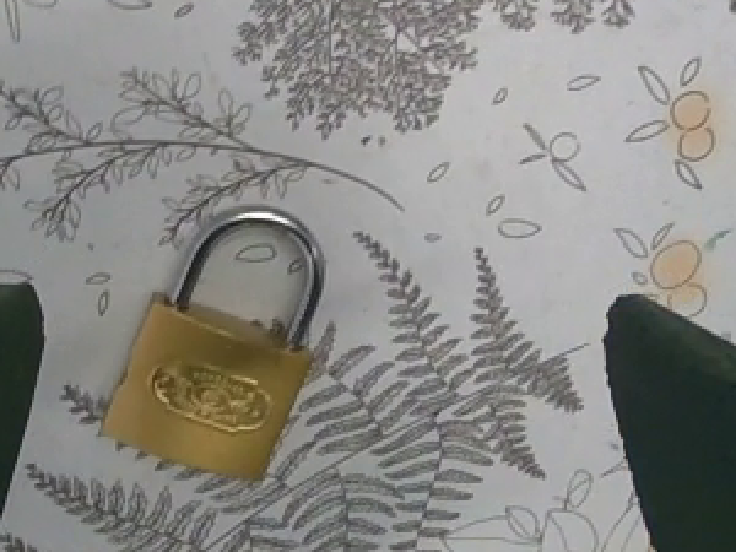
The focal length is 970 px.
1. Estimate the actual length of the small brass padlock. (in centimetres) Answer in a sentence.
Lengthwise, the small brass padlock comes in at around 5.7 cm.
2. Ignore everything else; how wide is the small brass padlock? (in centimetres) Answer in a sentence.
For the small brass padlock, the width is 3.6 cm.
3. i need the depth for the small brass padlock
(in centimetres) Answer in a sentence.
From the look of it, the small brass padlock is 20.1 cm from the camera.
